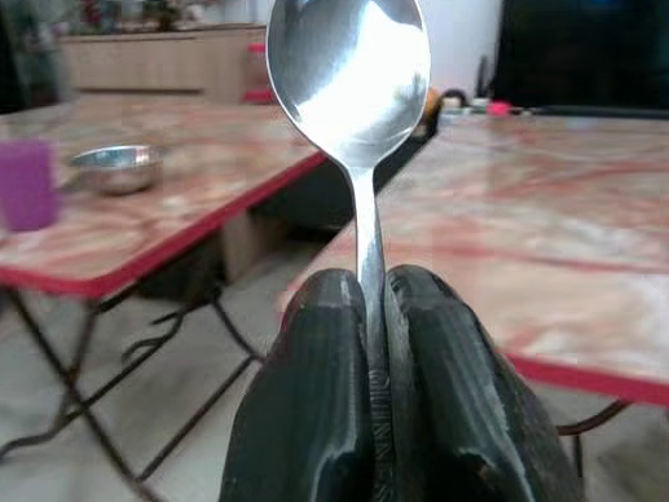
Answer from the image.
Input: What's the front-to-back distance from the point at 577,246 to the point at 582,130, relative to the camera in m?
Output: 0.458 m.
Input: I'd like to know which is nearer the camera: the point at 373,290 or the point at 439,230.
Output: The point at 373,290.
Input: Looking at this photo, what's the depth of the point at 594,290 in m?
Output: 0.377 m.
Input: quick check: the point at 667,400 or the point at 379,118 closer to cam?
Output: The point at 379,118.
